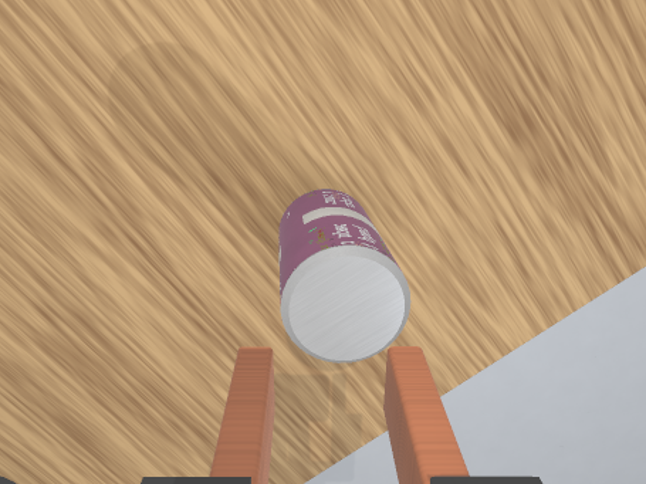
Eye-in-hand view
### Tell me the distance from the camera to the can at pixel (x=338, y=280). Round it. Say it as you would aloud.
Twenty-four centimetres

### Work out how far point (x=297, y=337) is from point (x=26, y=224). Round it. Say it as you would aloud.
Twenty-two centimetres

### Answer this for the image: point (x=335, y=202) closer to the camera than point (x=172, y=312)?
Yes

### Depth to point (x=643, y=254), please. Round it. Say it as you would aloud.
Thirty-nine centimetres

